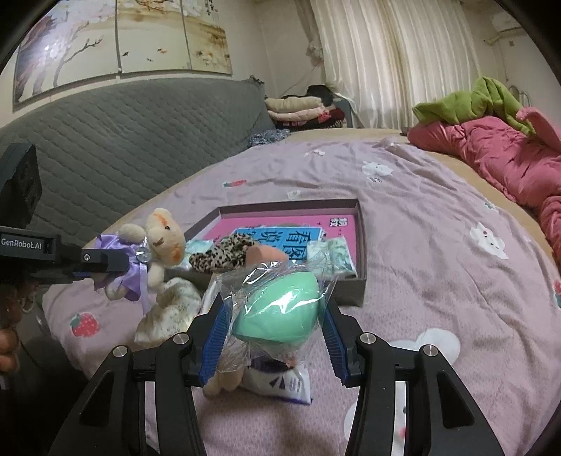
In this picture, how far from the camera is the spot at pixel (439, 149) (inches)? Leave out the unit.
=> 27.8
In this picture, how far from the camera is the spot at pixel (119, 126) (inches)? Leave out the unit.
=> 23.0
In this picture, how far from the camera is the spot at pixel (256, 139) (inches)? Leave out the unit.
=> 54.9
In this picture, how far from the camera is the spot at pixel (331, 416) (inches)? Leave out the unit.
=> 4.9
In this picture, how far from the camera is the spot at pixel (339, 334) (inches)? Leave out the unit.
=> 3.2
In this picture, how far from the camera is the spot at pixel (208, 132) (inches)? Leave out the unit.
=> 41.3
